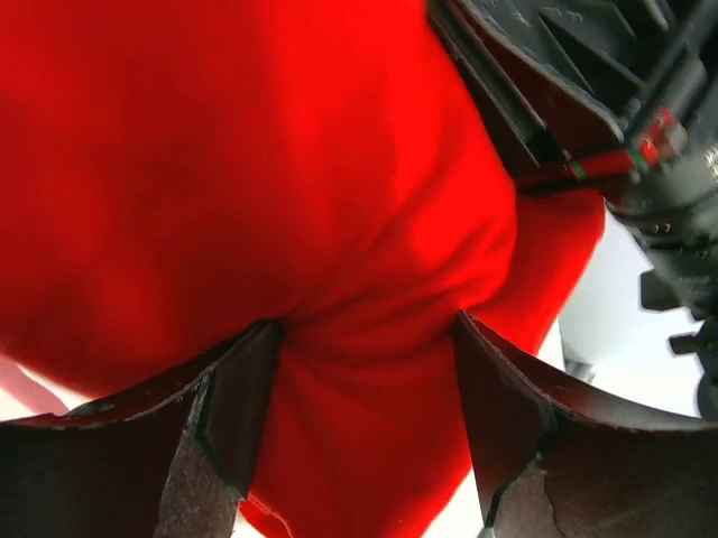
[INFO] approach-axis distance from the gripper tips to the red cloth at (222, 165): 1.4 cm.
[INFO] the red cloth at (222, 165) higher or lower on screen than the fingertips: Higher.
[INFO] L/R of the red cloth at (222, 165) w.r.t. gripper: Left.
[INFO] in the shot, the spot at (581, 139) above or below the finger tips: Above.
